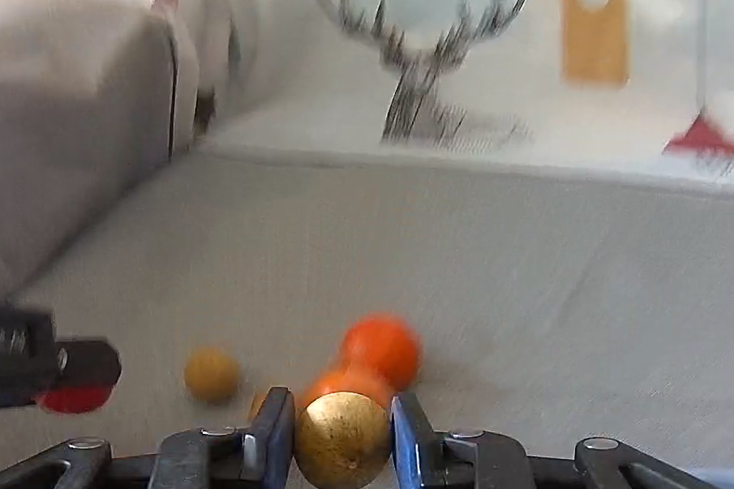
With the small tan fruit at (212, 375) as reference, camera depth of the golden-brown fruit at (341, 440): closer.
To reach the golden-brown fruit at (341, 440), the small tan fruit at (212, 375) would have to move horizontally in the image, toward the right.
